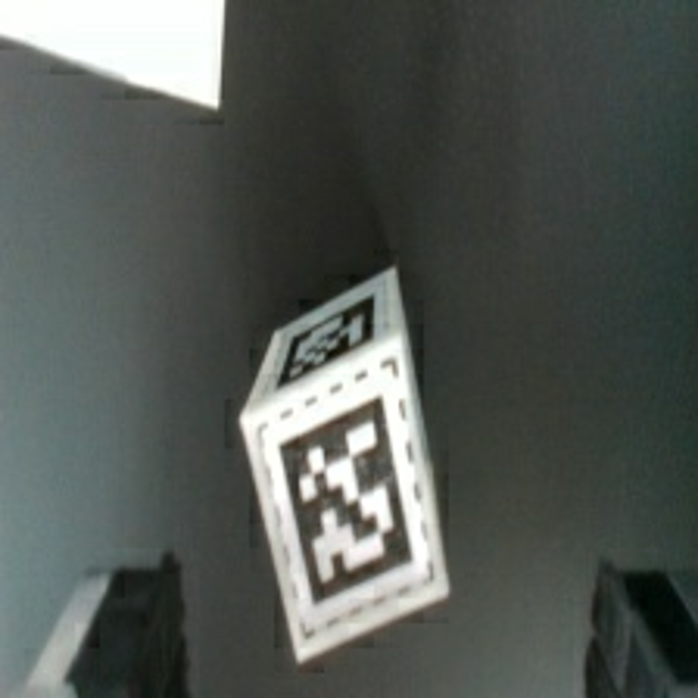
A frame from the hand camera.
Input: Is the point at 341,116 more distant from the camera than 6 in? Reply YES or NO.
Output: NO
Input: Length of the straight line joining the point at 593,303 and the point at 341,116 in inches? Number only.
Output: 2.5
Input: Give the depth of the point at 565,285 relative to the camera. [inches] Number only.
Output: 4.5
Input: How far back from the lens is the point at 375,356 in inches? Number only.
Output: 3.4
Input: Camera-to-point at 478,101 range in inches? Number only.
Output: 4.3
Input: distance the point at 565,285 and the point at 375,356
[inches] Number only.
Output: 2.1
